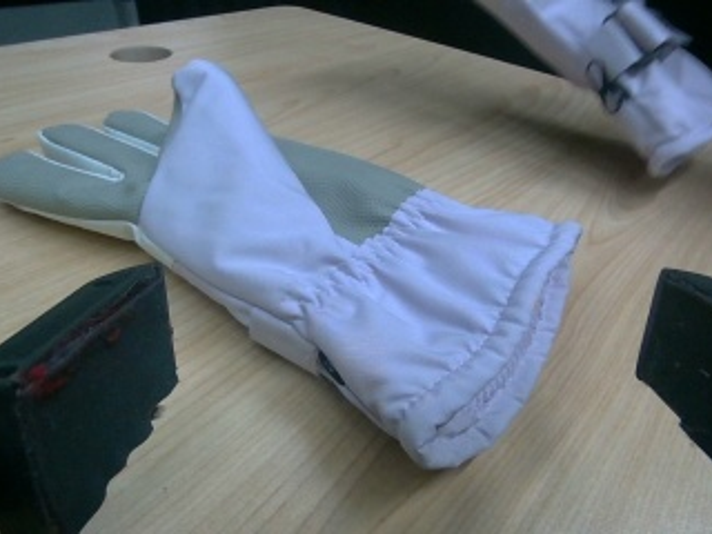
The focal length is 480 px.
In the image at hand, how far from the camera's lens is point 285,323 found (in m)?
0.147

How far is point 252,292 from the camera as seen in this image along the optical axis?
0.496 feet

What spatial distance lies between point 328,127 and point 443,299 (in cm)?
20.2

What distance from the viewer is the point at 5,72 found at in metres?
0.363

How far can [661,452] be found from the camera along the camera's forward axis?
0.147 meters

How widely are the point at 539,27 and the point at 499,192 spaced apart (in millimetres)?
93

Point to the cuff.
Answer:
(468, 334)

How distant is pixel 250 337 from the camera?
0.564 feet

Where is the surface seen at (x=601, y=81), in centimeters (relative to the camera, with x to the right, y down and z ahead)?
(13.3, -10.0, 25.8)

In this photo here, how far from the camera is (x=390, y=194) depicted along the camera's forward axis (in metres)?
0.186

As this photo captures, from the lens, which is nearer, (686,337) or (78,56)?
(686,337)

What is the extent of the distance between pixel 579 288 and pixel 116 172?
8.15 inches

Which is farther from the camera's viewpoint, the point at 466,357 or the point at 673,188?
the point at 673,188

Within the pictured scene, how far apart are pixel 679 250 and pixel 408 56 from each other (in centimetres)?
31.2

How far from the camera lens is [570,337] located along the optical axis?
18.3 centimetres

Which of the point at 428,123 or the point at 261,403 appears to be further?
the point at 428,123

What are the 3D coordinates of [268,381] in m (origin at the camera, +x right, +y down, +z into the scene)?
(-0.029, 0.037, 0.157)

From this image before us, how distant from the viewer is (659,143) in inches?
9.84
